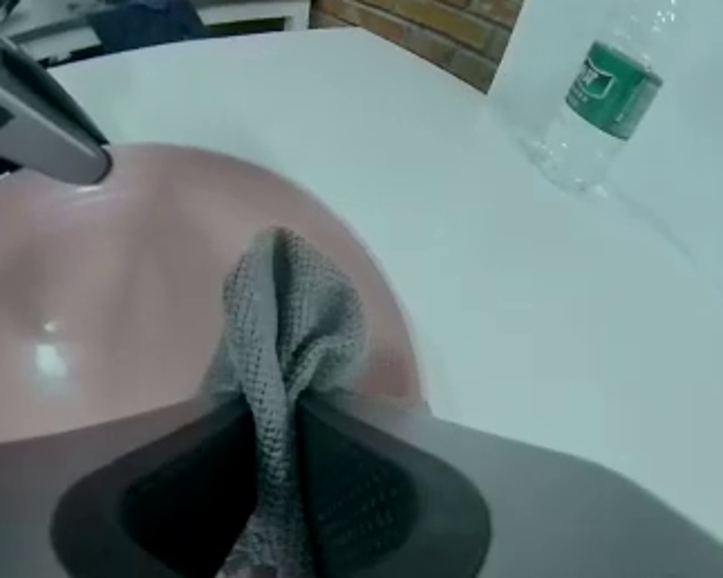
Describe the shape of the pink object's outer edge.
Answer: The pink object's outer edge is rounded.
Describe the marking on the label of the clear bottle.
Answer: The bottle's green label has white markings on it.
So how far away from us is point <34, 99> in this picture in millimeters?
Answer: Around 99mm.
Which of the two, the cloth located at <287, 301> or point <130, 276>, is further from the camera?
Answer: Point <130, 276>.
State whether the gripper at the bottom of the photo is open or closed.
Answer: Closed on a cloth
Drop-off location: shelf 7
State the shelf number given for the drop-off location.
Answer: Shelf 7
